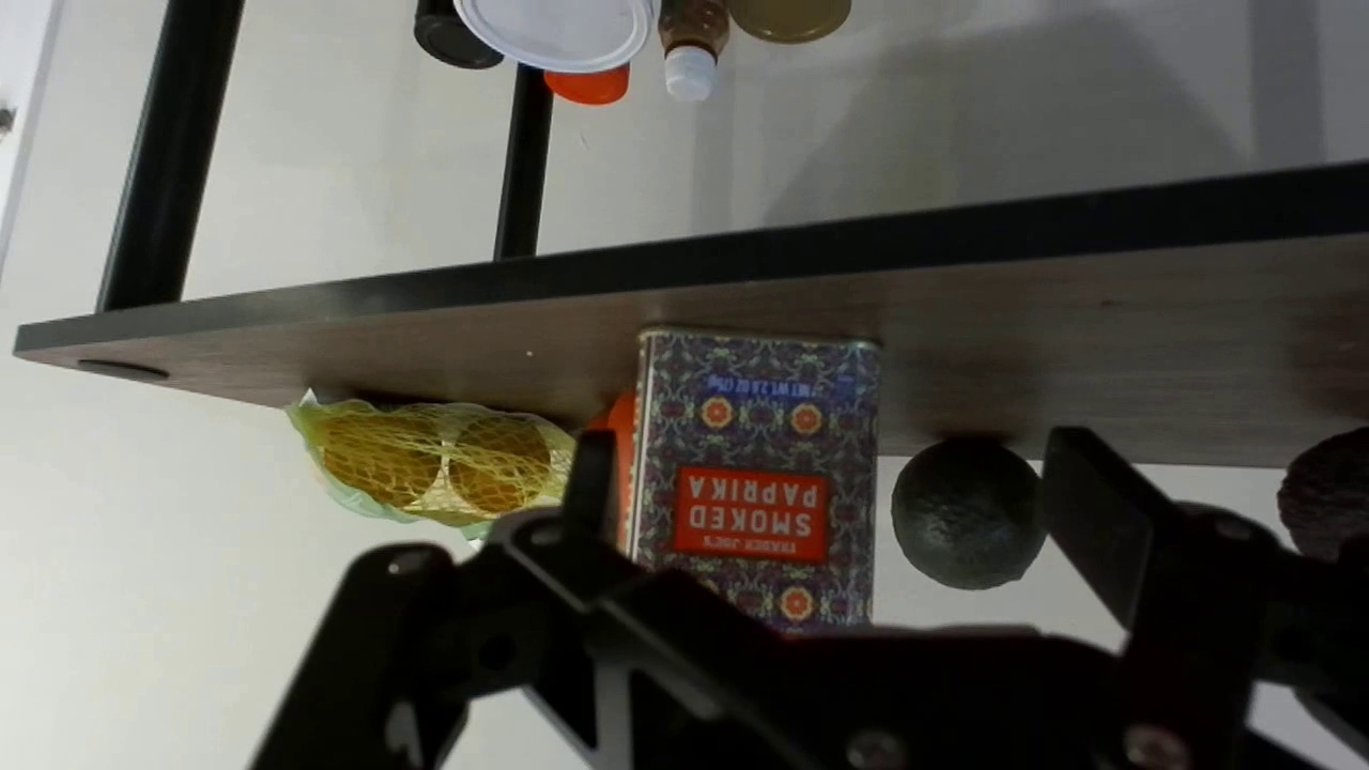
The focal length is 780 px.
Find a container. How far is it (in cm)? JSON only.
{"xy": [568, 35], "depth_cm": 42.7}
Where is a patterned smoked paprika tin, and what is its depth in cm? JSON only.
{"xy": [753, 447], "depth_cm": 19.4}
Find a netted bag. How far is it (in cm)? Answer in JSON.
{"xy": [454, 463], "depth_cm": 35.9}
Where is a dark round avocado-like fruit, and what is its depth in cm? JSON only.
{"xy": [967, 530], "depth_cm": 31.9}
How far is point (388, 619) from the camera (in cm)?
9.6
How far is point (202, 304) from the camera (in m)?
0.259
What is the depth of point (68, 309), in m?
1.158
